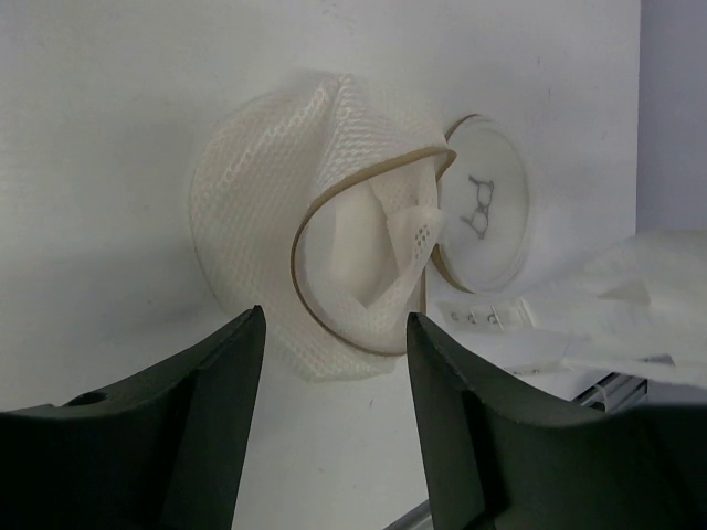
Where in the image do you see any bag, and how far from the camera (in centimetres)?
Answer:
(254, 210), 26 cm
